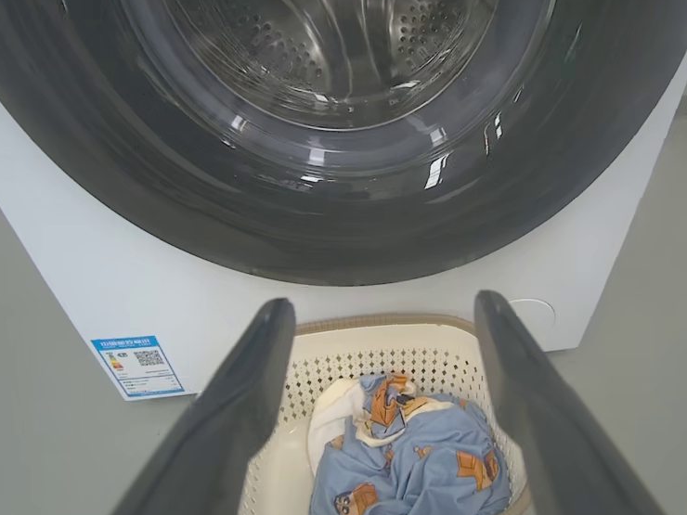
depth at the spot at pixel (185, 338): 20in.
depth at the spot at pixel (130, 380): 21in.
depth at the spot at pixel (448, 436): 17in.
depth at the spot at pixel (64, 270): 17in.
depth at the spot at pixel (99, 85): 13in.
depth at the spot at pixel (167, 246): 17in.
